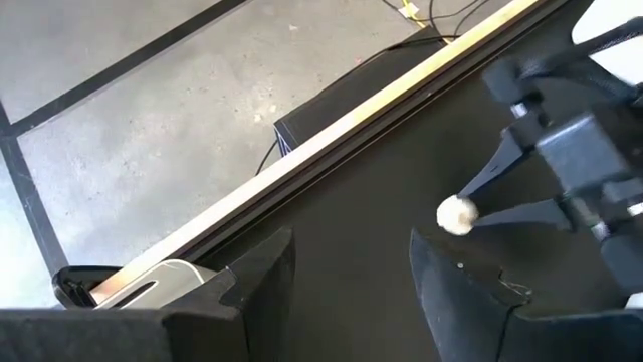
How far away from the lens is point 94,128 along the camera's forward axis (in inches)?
51.60

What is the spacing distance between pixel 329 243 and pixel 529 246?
195mm

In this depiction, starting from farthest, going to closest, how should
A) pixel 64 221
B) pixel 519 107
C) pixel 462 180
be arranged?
1. pixel 64 221
2. pixel 462 180
3. pixel 519 107

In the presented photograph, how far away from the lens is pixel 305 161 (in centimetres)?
33.2

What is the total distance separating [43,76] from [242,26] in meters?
0.885

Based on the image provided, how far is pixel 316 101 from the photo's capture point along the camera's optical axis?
757mm

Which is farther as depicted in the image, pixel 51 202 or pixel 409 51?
pixel 51 202

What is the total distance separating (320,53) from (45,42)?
1.231m

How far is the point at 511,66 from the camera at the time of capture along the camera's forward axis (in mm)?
245

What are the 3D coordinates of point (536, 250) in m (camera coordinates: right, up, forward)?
(0.204, -0.064, 0.311)

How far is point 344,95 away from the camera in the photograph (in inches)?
29.52

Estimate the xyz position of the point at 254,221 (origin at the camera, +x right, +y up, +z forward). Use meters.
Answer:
(-0.070, -0.038, 0.329)

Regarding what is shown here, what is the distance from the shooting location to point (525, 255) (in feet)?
1.018

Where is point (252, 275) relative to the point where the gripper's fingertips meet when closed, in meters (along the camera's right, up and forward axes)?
(-0.026, -0.001, -0.039)

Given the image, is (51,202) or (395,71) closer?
(395,71)

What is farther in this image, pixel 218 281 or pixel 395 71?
pixel 395 71

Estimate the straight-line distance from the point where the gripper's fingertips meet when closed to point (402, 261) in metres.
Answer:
0.224

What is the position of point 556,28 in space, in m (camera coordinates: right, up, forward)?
(0.263, 0.177, 0.366)

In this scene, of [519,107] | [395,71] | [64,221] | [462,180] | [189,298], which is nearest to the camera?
[189,298]

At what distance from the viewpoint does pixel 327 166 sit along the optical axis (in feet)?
1.082

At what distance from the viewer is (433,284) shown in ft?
0.285

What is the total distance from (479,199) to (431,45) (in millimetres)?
563

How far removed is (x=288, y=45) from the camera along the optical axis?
1352 millimetres

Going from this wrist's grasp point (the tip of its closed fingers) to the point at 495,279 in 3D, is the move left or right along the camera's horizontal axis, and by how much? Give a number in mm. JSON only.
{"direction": "right", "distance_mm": 27}

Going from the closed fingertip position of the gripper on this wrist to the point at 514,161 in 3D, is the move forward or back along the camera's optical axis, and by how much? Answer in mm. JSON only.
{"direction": "forward", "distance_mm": 148}

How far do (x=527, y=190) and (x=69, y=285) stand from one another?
1.496 feet

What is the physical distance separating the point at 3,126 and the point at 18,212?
0.397 meters
